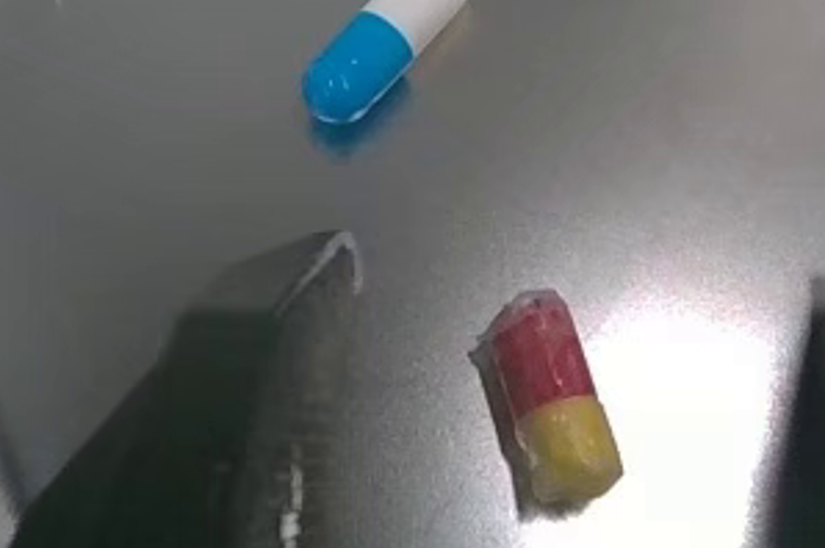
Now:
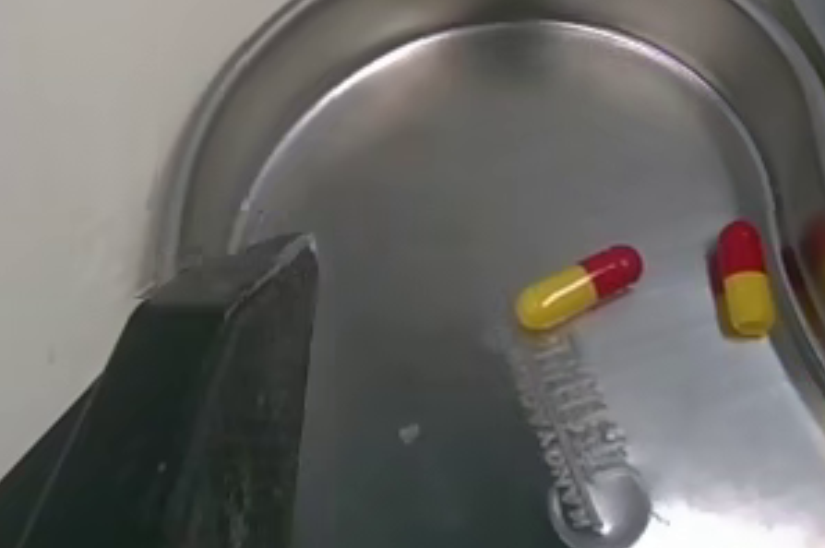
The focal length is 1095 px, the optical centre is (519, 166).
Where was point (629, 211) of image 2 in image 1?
out of view
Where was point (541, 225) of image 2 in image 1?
out of view
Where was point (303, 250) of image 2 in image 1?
on the gripper
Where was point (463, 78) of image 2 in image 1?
out of view
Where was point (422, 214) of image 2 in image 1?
out of view
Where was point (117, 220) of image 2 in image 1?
out of view
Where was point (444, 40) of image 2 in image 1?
out of view
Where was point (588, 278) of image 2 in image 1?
out of view
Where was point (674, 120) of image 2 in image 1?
out of view
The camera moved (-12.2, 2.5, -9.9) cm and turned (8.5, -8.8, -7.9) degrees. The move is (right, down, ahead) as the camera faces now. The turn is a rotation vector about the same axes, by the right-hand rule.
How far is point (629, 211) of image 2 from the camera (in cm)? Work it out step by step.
Same point in image 1: out of view, so can't triangulate
Depth ≈ 20.2 cm
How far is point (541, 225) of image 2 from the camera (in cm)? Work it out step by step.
Same point in image 1: out of view, so can't triangulate
Depth ≈ 20.1 cm
